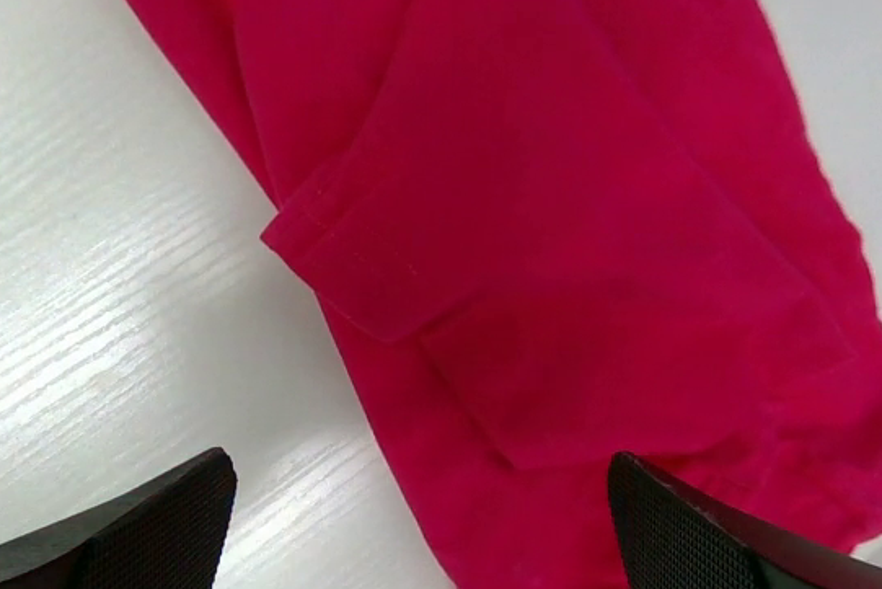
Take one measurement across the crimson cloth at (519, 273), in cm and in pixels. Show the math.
Real size ≈ 18.1 cm
Edges: (347, 367), (800, 122)
Size in pixels = √((800 − 347)² + (367 − 122)²) = 515 px
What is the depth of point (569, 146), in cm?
19.5
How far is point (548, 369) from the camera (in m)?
0.212
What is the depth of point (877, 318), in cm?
25.2
